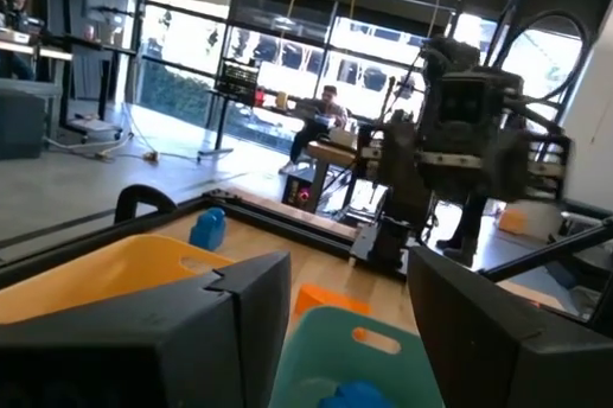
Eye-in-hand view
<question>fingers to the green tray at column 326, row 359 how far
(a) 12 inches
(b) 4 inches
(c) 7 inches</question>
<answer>a</answer>
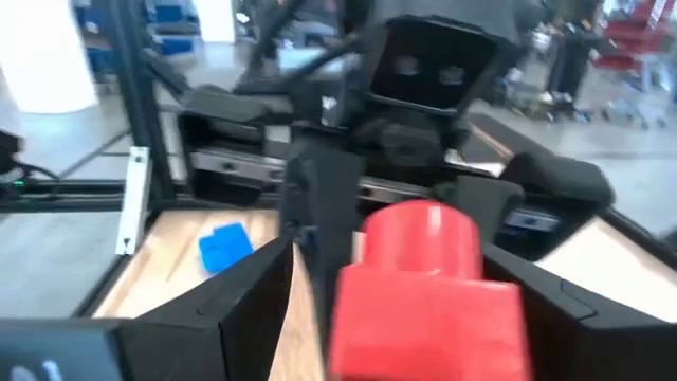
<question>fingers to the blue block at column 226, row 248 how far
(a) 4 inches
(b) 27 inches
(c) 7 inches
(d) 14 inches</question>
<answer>d</answer>
